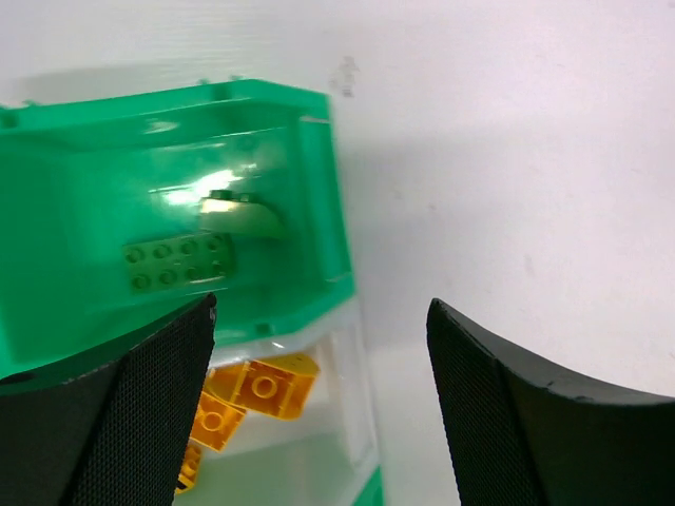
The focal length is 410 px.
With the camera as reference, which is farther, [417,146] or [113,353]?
[417,146]

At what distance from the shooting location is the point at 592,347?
0.326 m

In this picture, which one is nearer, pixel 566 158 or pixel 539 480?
pixel 539 480

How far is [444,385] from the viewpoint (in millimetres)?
125

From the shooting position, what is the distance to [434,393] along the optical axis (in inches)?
12.30

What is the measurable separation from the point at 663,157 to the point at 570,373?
316 mm

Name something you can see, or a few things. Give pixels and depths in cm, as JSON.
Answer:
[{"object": "whitish bin", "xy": [353, 422], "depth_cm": 25.8}, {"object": "green brick", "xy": [177, 264], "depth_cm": 25.3}]

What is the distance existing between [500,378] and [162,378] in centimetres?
8.1

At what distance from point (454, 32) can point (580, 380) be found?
0.847ft

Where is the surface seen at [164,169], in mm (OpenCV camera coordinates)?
(-107, -54, 255)

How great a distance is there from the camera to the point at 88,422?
7.4 centimetres

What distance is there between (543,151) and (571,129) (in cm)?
2.6

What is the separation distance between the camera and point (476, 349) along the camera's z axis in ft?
0.318

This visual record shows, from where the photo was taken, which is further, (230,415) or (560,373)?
(230,415)

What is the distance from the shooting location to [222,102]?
0.184 metres

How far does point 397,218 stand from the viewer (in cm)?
28.5

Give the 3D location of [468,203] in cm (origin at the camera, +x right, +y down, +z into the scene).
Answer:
(9.4, -3.6, 29.1)

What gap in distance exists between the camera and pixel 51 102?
24.2cm
